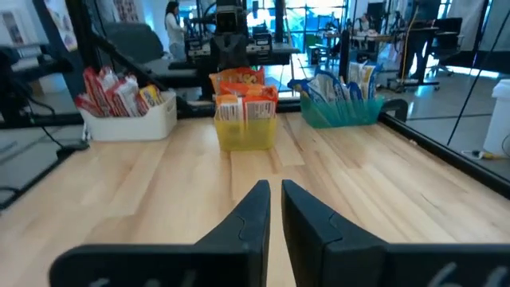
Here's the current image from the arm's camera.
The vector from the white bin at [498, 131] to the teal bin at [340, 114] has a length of 235 centimetres.
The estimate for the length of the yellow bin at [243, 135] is 12 centimetres.
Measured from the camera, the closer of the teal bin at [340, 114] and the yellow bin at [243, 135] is the yellow bin.
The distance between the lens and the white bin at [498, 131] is 212 centimetres.
